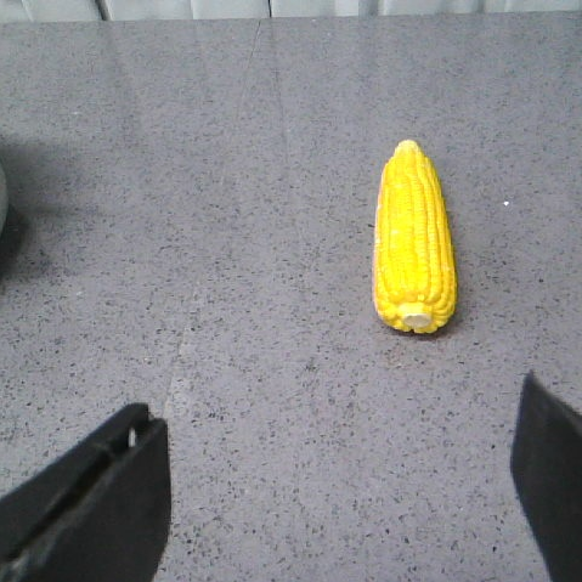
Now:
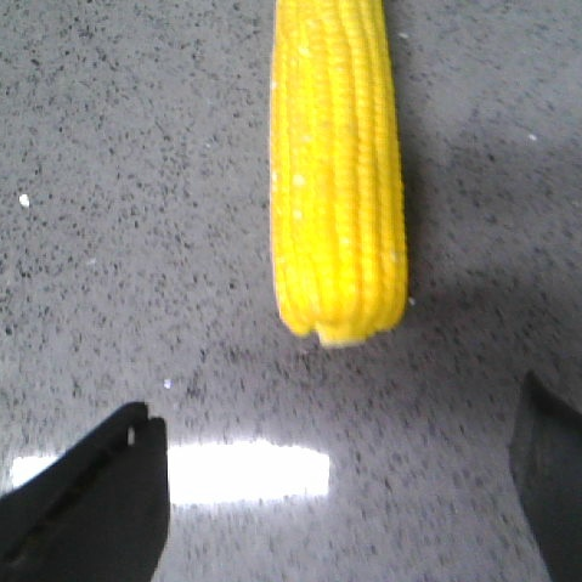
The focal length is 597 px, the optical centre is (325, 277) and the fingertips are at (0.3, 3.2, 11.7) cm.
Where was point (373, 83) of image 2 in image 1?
[435, 201]
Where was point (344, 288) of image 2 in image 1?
[420, 275]
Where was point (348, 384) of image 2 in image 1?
[415, 369]
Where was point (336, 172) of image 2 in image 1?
[416, 228]
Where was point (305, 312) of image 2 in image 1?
[396, 289]
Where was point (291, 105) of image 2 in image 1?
[390, 206]
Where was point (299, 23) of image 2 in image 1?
[395, 178]
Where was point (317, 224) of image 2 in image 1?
[405, 247]
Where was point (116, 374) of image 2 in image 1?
[259, 355]
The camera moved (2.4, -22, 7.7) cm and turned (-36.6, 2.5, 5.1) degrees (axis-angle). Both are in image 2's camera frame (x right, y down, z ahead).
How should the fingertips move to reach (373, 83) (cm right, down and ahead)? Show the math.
In image 1: (435, 201)
Lens distortion: small
With the camera's turn undone = (435, 201) rotated by (36.6, -2.5, -5.1) degrees = (412, -307)
Shift in y = -307 - 83 = -390 px
Pixels from centre = -307 - 277 = -584 px
Depth = (focal length · move down - pixels from centre · move ahead) / shift = (597 · (-22) - (-584) · 7.7) / (-390) = (-13134 - (-4496.8)) / (-390) = -8637.2 / (-390) = 22.1 cm
Right of the camera = (x - centre x) · depth / focal length = (373 - 325) · 22.1 / 597 = 1.8 cm
Down from the camera = (y - centre y) · depth / focal length = (83 - 277) · 22.1 / 597 = -7.2 cm
From the fingertips = (right, down, depth) - fingertips = (1.8, -7.2, 22.1) - (0.3, 3.2, 11.7) = (1.5, -10.4, 10.4) cm
Between the fingers? no
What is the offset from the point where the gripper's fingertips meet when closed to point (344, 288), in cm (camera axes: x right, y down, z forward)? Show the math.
In image 1: (420, 275)
Lens distortion: small
With the camera's turn undone = (420, 275) rotated by (36.6, -2.5, -5.1) degrees = (392, -178)
Shift in y = -178 - 288 = -466 px
Pixels from centre = -178 - 277 = -455 px
Depth = (focal length · move down - pixels from centre · move ahead) / shift = (597 · (-22) - (-455) · 7.7) / (-466) = (-13134 - (-3503.5)) / (-466) = -9630.5 / (-466) = 20.7 cm
Right of the camera = (x - centre x) · depth / focal length = (344 - 325) · 20.7 / 597 = 0.7 cm
Down from the camera = (y - centre y) · depth / focal length = (288 - 277) · 20.7 / 597 = 0.4 cm
From the fingertips = (right, down, depth) - fingertips = (0.7, 0.4, 20.7) - (0.3, 3.2, 11.7) = (0.4, -2.8, 9.0) cm
Between the fingers? no
